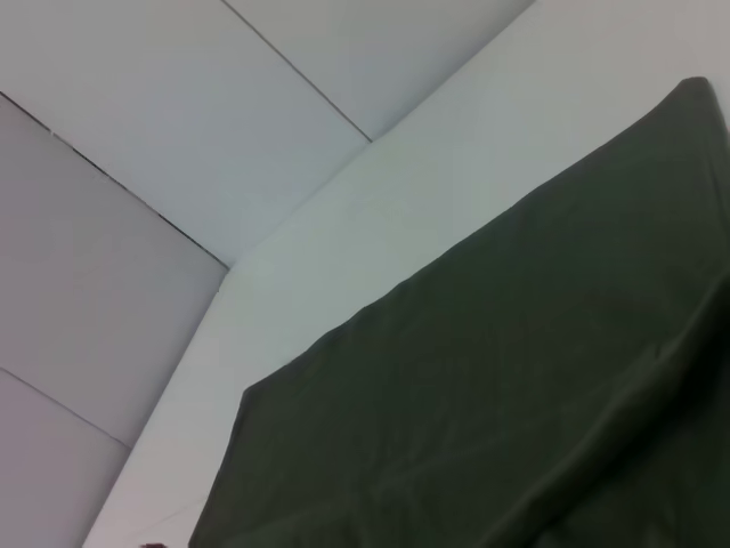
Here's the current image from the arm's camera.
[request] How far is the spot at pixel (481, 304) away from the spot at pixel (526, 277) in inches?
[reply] about 1.6 in
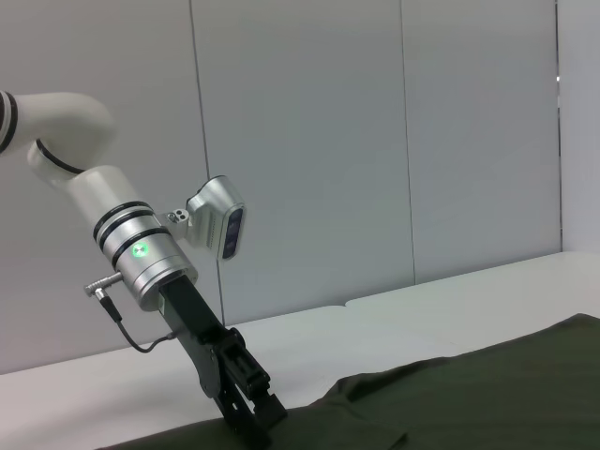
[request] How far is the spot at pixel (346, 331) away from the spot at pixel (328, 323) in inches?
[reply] about 1.9 in
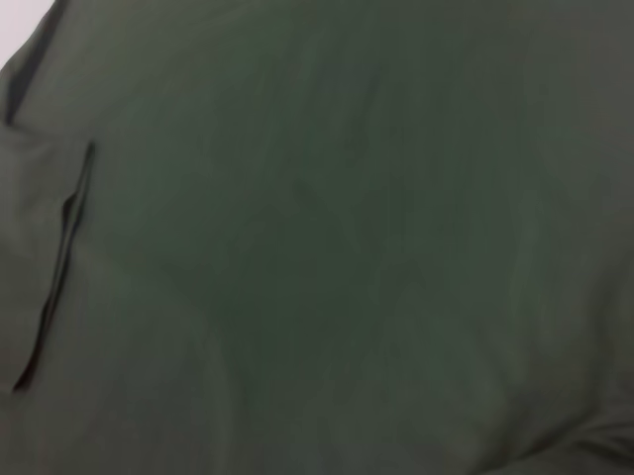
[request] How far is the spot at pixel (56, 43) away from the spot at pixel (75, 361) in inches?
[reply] about 10.8 in
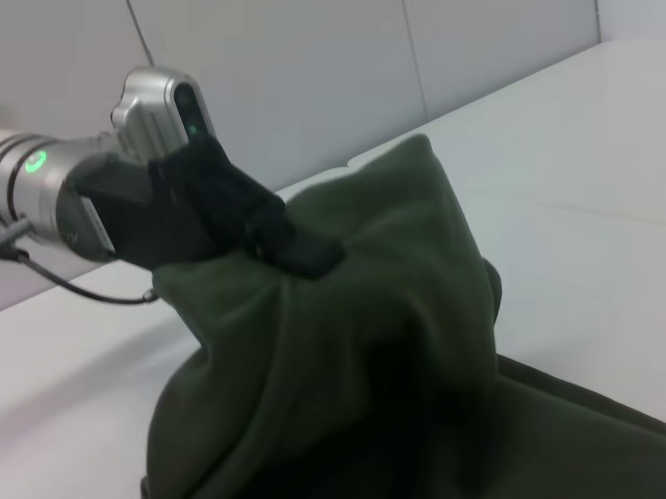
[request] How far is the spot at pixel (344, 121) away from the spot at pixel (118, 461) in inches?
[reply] about 25.2 in
